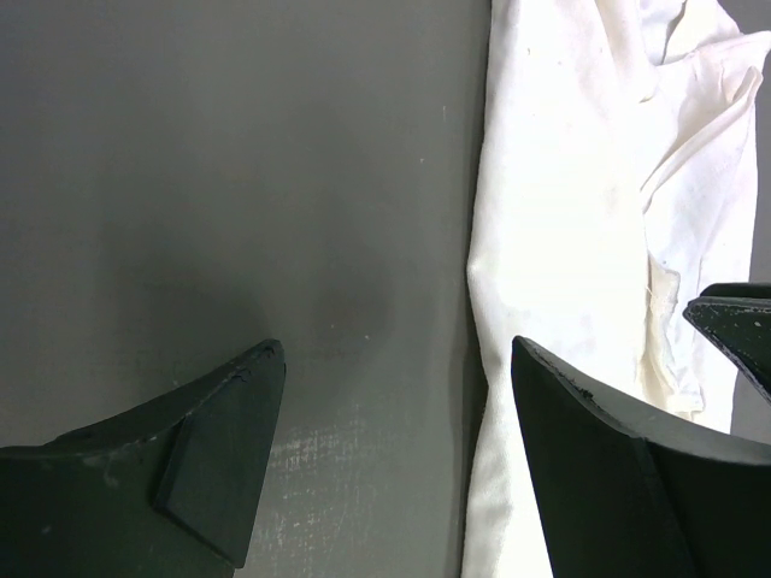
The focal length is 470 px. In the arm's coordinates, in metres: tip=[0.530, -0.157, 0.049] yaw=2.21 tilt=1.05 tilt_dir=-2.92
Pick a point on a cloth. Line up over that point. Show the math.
Cloth: at (617, 193)
Going straight down, the gripper lands at: (357, 345)
Gap right in the picture ≈ 0.120 m
Gap up in the picture ≈ 0.066 m
Picture right, in the arm's axes = (cos(yaw), sin(yaw)) = (cos(2.21), sin(2.21)) = (-0.597, 0.803)
Picture up, in the arm's axes = (-sin(yaw), cos(yaw)) = (-0.803, -0.597)
Move = gap right × picture right + gap up × picture up = 0.120 × (-0.597, 0.803) + 0.066 × (-0.803, -0.597) = (-0.125, 0.057) m
Goal = tip + move = (0.530, -0.157) + (-0.125, 0.057) = (0.405, -0.100) m
Length of the move = √((-0.125)² + 0.057²) = 0.137 m
Already lined up (within 0.02 m)? 0.137 ≥ 0.02, so no
